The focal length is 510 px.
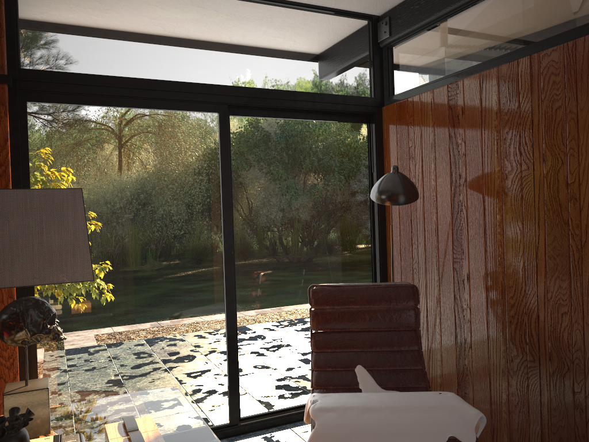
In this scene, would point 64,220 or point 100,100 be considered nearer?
point 64,220

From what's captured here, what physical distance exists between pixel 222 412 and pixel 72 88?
1.95 meters

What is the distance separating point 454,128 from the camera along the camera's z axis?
2.82m

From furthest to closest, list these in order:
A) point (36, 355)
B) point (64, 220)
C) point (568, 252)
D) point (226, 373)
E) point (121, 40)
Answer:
point (226, 373) → point (121, 40) → point (36, 355) → point (568, 252) → point (64, 220)

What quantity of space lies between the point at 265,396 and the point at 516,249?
1.68 meters

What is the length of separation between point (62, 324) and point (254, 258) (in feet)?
3.59

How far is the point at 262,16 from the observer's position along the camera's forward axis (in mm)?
3061

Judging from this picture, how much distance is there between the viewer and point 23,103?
2503 millimetres

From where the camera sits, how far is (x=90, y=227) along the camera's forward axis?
2.64 m

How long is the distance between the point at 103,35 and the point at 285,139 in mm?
1167

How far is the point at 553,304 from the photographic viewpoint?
7.56ft

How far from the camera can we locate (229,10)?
9.74ft

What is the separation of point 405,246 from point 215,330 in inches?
50.8

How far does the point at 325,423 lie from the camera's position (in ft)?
6.02

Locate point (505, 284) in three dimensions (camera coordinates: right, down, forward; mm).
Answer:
(1052, 314, 2544)

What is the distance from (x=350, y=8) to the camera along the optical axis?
327 centimetres

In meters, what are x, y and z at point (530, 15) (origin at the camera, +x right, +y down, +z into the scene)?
(1.11, -0.96, 2.40)

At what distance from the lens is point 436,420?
182 cm

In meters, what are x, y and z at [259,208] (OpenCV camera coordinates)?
(-0.21, -0.08, 3.09)

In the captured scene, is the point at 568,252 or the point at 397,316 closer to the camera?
the point at 568,252

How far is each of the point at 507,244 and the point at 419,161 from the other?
800 millimetres

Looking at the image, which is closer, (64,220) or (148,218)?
(64,220)

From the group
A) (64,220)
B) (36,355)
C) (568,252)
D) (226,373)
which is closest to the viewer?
(64,220)
